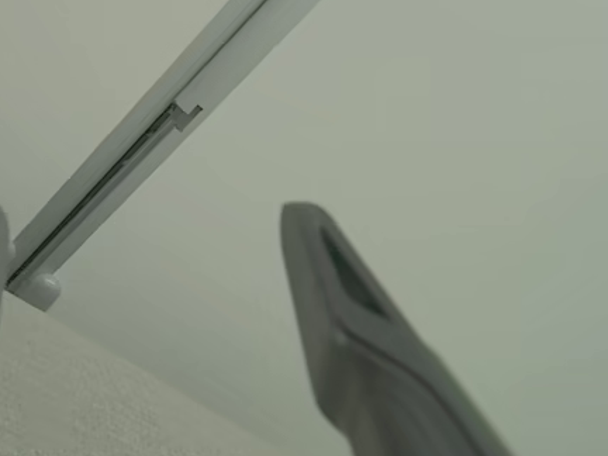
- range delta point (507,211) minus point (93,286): 131 millimeters
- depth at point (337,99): 772 millimeters
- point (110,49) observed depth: 672 millimeters
